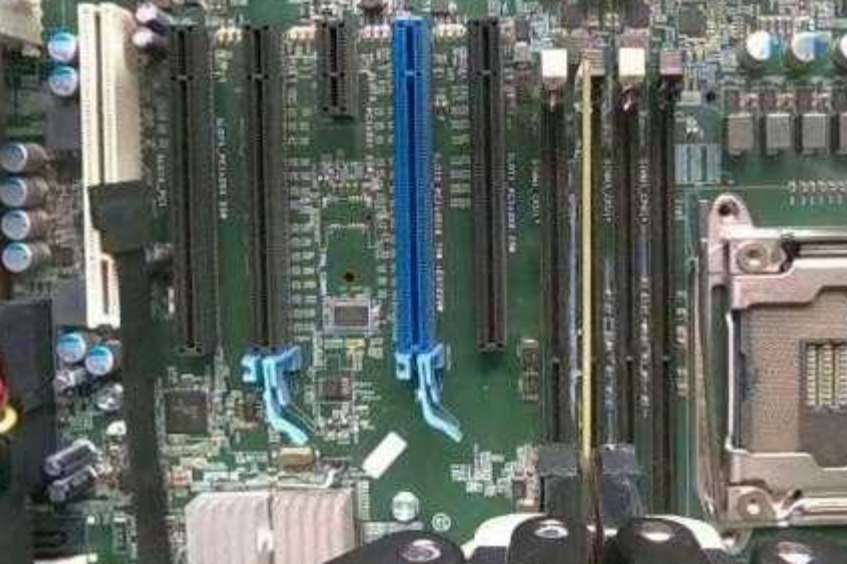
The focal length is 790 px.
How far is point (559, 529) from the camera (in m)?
0.114
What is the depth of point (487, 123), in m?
0.218
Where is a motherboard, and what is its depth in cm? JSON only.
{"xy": [523, 165], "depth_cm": 22.2}
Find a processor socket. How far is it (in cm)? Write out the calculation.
Position in the image: (839, 385)
Edge pixels: (828, 229), (828, 523)
Apparent span = 523 - 229 = 294 px
Real span: about 8.3 cm
Distance = focal length * real span / apparent span = 790 * 8.3 / 294 = 22.3 cm
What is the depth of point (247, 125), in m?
0.216
